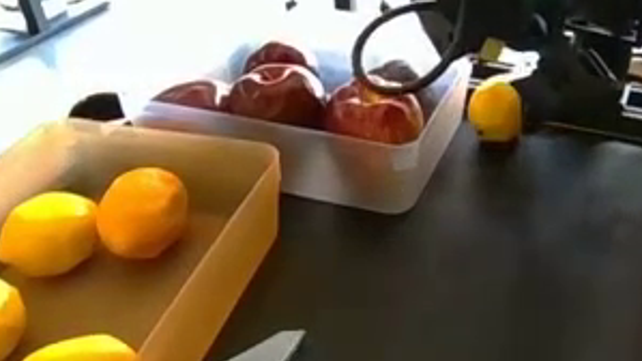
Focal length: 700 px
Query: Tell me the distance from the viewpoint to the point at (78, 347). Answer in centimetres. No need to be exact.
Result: I'd estimate 39 cm.
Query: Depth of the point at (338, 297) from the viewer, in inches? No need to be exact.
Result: Its depth is about 19 in.
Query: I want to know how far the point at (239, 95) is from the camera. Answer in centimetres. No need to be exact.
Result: Approximately 57 cm.
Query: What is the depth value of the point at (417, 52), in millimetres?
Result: That's 688 mm.
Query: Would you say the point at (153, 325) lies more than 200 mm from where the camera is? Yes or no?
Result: yes
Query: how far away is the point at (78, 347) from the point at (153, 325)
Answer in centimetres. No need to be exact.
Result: The distance is about 8 cm.
